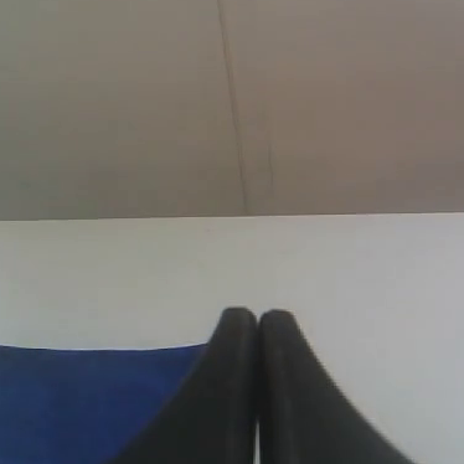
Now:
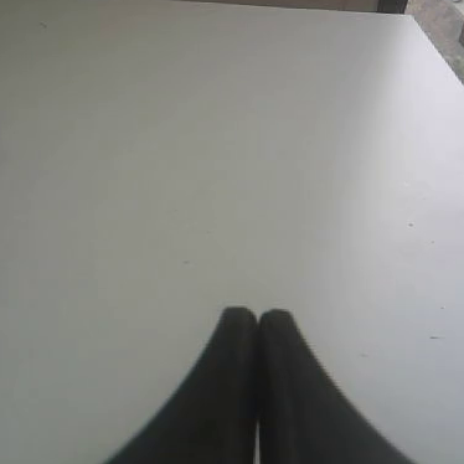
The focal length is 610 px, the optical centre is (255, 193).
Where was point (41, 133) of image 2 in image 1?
hidden
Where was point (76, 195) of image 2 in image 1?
hidden
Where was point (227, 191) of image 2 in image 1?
[460, 432]
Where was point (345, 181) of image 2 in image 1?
out of view
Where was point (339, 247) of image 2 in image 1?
out of view
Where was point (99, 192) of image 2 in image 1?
hidden
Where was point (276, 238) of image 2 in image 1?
out of view
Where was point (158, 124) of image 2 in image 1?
[389, 356]
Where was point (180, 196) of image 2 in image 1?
[417, 437]
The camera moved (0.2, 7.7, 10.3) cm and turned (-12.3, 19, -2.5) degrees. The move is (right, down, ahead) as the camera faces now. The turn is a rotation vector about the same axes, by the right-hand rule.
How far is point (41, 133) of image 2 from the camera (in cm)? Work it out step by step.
Match in image 1: hidden, so can't triangulate
Depth ≈ 44.2 cm
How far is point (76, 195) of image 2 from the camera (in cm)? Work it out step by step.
Match in image 1: hidden, so can't triangulate
Depth ≈ 38.9 cm
